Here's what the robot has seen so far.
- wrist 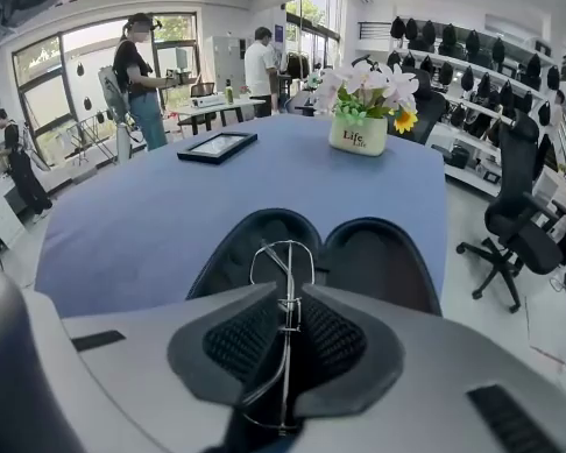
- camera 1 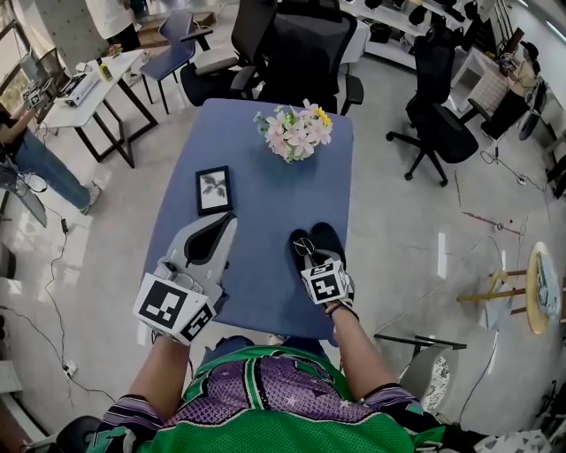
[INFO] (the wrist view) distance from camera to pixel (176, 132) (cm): 273.2
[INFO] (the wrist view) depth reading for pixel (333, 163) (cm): 29.6
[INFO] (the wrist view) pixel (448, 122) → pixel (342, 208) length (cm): 261.3
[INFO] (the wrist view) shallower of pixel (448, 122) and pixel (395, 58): pixel (395, 58)
